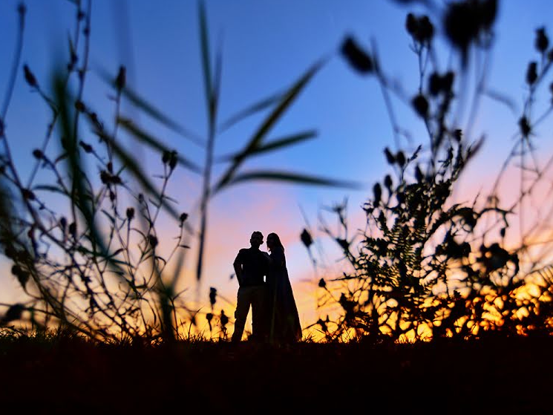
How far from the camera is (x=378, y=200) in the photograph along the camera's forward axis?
3.37 m

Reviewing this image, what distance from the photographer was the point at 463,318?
3.56 metres

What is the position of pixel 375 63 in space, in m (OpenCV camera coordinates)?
(0.44, -0.64, 2.37)

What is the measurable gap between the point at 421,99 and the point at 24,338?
9.64 ft

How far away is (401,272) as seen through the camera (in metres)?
3.25

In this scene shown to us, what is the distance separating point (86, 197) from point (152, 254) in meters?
0.19

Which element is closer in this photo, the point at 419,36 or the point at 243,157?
the point at 243,157

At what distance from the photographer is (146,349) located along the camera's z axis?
2.55 meters

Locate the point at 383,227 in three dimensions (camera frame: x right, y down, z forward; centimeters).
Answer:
(67, 12, 336)

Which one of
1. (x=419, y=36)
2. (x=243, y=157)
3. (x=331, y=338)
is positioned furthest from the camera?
(x=331, y=338)

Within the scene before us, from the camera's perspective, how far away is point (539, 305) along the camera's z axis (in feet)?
12.1

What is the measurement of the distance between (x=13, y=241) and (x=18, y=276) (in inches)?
8.9

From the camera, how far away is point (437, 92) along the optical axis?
2.74 metres

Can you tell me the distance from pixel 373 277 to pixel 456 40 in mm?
1716

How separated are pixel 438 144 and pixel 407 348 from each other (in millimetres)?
1253

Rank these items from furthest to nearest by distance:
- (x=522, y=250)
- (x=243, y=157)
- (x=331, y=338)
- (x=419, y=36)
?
1. (x=331, y=338)
2. (x=522, y=250)
3. (x=419, y=36)
4. (x=243, y=157)

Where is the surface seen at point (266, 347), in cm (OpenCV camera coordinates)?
(-6, 87, 334)

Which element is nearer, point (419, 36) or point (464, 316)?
point (419, 36)

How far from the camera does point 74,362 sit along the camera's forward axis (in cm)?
237

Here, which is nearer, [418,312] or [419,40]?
[419,40]

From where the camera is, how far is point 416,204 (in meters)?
3.22

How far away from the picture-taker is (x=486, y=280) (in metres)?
3.33

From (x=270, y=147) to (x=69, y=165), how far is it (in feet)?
1.43
